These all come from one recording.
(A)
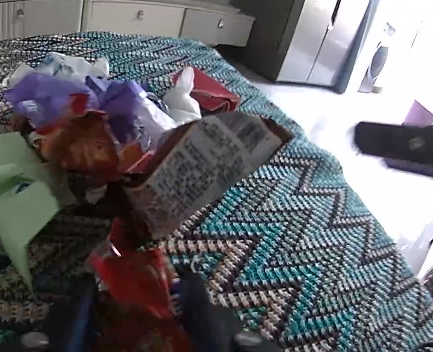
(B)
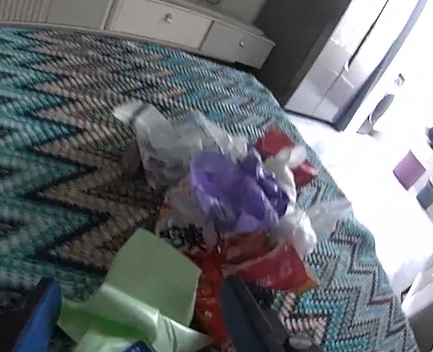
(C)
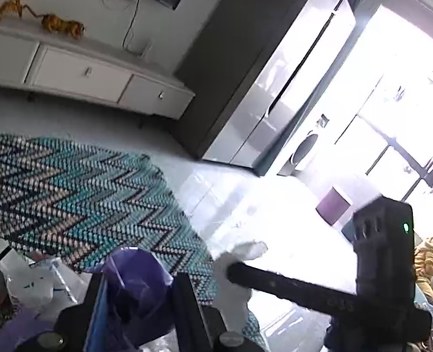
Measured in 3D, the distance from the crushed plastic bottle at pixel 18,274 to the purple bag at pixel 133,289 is 0.117 metres.
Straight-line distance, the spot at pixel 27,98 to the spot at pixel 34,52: 0.358 metres.
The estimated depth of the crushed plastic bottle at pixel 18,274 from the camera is 0.176 metres.
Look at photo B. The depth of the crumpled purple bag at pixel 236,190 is 0.176 metres.
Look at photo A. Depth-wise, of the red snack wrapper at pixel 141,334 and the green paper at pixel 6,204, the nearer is the red snack wrapper.
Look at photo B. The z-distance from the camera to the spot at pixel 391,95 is 3.013 metres.
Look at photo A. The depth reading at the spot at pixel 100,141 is 0.148 metres.
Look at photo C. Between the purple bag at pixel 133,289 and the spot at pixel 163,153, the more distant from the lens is the spot at pixel 163,153.
